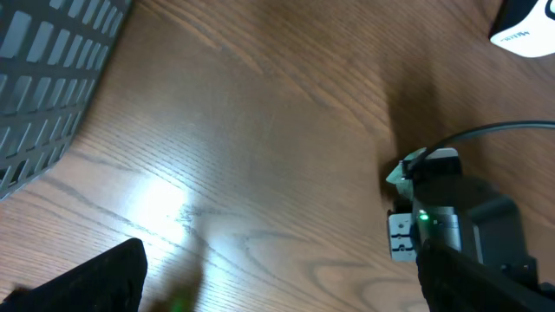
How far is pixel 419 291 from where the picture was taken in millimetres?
479

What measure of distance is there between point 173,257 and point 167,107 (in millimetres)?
204

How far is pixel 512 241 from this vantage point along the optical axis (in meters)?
0.197

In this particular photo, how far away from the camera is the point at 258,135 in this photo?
0.375m

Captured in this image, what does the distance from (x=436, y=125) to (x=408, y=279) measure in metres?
0.259

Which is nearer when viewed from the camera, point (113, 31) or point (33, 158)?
point (33, 158)

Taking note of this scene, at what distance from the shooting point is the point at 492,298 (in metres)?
0.065

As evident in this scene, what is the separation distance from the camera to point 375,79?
38.9cm

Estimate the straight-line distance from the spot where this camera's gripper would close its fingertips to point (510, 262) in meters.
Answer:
0.201

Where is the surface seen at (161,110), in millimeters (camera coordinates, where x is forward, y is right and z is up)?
(346, -145, 57)

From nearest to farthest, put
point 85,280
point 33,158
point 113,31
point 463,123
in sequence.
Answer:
point 85,280 < point 33,158 < point 113,31 < point 463,123

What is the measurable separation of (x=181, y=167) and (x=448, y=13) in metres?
0.424

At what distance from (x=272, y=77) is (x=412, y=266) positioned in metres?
0.380

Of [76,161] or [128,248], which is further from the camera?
[76,161]

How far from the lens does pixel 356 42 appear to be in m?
0.375

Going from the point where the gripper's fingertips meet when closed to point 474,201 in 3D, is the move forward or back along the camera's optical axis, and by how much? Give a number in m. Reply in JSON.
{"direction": "forward", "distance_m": 0.110}

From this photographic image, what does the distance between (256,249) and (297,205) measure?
8.6 cm

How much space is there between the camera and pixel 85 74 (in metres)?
0.267

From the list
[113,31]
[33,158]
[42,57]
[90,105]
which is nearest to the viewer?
[42,57]

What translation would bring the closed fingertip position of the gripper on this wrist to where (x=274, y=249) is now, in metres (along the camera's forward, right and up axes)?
(0.317, -0.006, -0.102)

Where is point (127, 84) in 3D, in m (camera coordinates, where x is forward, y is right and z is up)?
(0.333, -0.180, 0.086)

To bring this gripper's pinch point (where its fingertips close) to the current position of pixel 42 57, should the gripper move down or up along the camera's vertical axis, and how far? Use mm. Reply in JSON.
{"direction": "up", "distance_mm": 100}

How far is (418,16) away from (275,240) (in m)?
0.373

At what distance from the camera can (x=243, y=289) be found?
0.417 m

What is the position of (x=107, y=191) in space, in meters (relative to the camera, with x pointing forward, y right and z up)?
(0.353, -0.216, -0.044)

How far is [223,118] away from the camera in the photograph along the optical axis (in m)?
0.362

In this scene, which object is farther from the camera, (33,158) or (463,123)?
(463,123)
